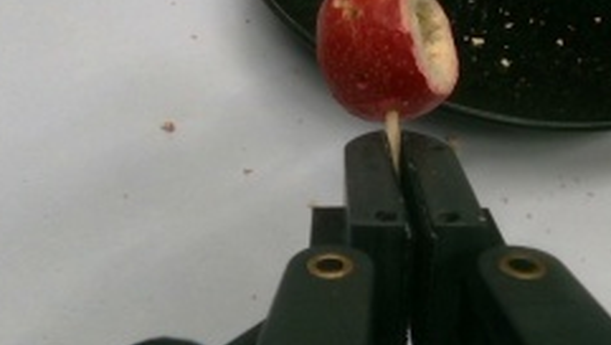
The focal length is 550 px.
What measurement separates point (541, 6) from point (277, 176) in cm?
14.5

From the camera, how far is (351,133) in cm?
19.1

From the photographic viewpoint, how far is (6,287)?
150mm

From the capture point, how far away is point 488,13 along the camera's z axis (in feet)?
0.740

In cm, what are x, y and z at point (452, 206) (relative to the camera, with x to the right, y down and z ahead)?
(2.0, 0.5, 7.5)

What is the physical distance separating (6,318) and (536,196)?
0.521ft

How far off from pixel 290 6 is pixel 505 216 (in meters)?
0.105

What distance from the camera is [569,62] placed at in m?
0.206

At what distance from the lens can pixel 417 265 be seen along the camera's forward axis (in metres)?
0.078

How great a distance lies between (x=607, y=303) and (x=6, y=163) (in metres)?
0.185

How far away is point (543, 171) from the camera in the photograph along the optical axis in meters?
0.186

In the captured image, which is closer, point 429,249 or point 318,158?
point 429,249

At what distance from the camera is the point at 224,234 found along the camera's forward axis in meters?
0.164

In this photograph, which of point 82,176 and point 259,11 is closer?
point 82,176

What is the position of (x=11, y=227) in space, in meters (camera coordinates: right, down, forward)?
(-0.083, 0.015, 0.161)

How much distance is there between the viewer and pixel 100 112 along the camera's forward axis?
19.0 centimetres

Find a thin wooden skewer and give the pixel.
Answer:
[389,133]

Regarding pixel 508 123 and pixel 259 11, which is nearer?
pixel 508 123
